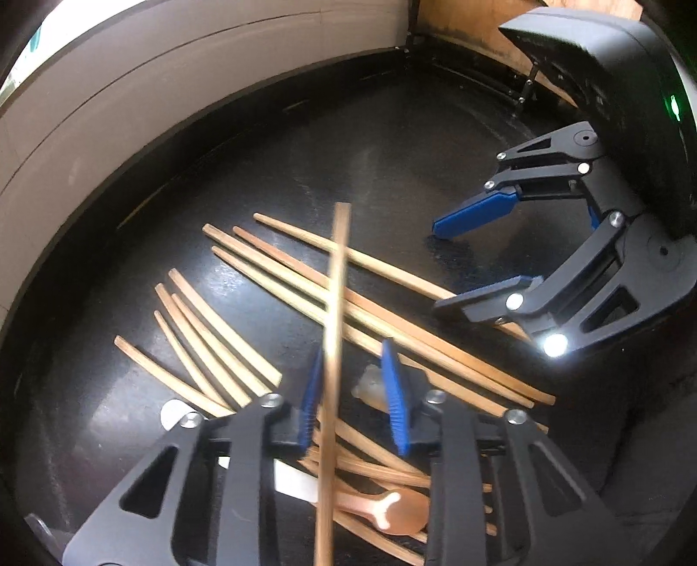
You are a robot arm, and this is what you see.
Okay, the spot at pixel x=538, y=331 versus the spot at pixel x=332, y=319: which one's closer to the camera? spot at pixel x=538, y=331
the spot at pixel x=176, y=409 further from lens than the spot at pixel x=501, y=358
(Y/N) N
What's the distance from my viewpoint to the spot at pixel x=258, y=207? Use meters. Just the number. 0.176
